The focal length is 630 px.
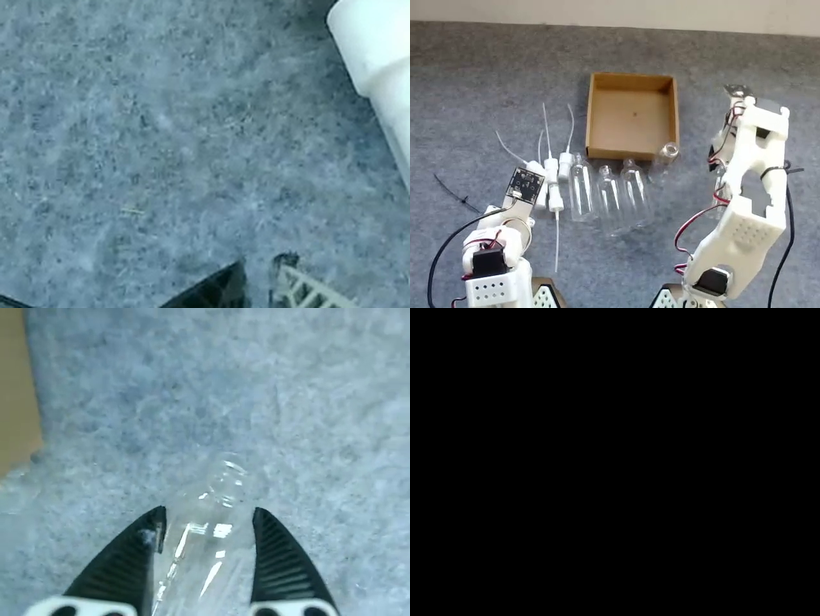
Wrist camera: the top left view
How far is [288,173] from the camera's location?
0.13 m

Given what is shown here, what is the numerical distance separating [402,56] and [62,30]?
0.259 ft

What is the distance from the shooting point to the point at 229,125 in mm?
133

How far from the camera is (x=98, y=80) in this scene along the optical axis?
0.477 ft

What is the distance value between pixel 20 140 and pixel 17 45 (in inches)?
0.88

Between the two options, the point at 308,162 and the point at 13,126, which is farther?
the point at 13,126

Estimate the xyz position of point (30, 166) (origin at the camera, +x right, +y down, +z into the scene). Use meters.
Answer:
(-0.040, 0.003, 0.150)

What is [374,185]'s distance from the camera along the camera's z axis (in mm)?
121

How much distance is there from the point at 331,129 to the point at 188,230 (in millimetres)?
37

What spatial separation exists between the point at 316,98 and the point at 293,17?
0.02 m

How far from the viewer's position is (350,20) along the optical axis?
114 millimetres

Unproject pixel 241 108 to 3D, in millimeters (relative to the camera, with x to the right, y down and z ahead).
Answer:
(8, -10, 132)

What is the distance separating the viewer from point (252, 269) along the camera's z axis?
0.423 ft

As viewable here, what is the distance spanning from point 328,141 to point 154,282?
0.157 ft

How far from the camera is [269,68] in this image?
0.429 feet

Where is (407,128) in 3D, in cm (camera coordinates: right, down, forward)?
(3.6, -0.5, 11.0)

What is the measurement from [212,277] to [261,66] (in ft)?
0.15

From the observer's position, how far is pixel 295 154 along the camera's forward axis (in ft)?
0.42

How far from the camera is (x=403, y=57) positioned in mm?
109

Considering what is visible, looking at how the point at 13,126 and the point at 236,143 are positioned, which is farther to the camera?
the point at 13,126

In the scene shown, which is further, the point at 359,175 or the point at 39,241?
the point at 39,241
